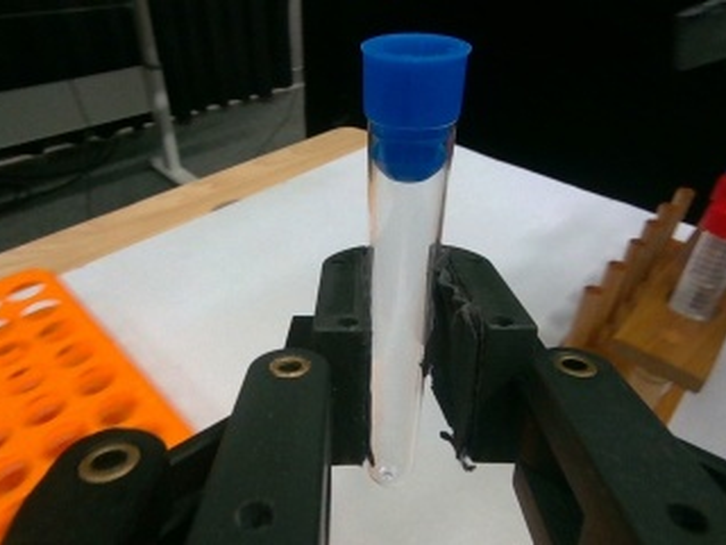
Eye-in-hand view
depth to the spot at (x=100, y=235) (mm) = 435
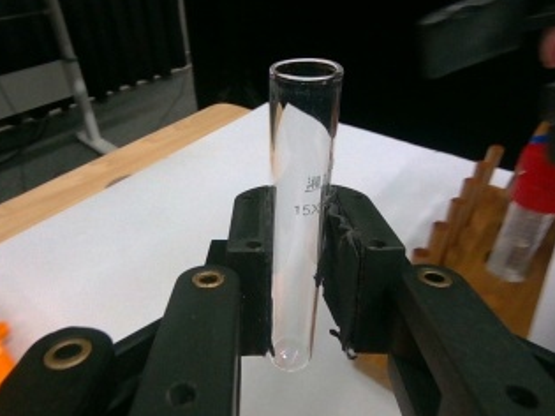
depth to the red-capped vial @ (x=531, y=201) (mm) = 170
